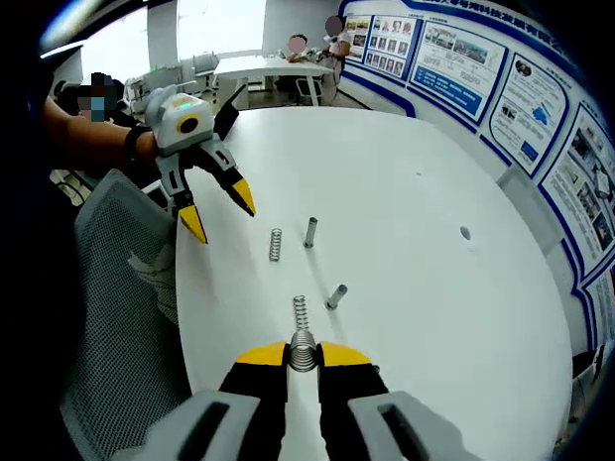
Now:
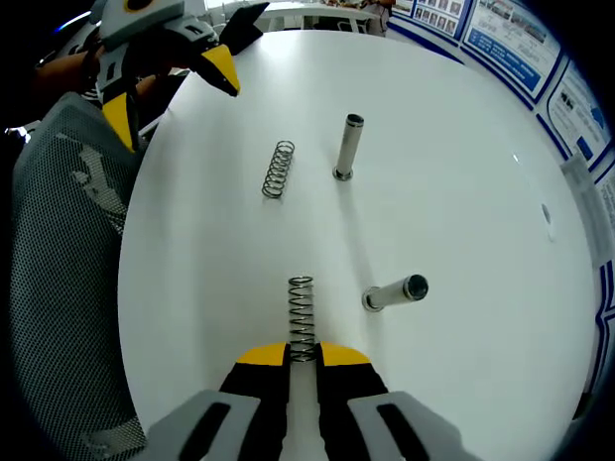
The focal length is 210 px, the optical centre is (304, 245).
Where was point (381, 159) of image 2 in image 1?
[329, 232]
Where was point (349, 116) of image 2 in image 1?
[310, 218]
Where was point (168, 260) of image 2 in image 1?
[219, 297]
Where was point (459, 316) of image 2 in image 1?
[383, 309]
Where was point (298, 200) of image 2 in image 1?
[286, 262]
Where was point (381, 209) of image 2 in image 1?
[330, 261]
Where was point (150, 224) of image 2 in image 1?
[200, 278]
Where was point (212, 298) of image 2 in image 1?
[251, 314]
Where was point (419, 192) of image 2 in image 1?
[351, 248]
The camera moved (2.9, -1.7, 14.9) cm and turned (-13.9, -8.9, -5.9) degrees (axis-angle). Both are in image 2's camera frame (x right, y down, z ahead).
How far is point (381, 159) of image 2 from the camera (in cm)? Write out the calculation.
In image 1: (329, 232)
Lens distortion: too large to triangulate
Depth ≈ 17.1 cm
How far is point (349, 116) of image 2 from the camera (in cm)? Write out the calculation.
In image 1: (310, 218)
Lens distortion: too large to triangulate
Depth ≈ 10.9 cm
